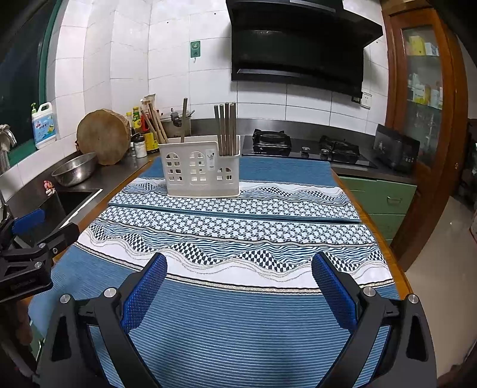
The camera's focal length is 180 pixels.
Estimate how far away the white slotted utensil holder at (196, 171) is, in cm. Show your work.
Actual span ≈ 15.5 cm
Edges: (199, 136), (200, 197)
Apparent span = √((200 − 199)² + (197 − 136)²) = 61 px
Depth = focal length × actual span / apparent span = 180 × 15.5 / 61 = 45.7 cm
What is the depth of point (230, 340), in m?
0.183
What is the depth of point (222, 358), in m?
0.161
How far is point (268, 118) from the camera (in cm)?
114.3
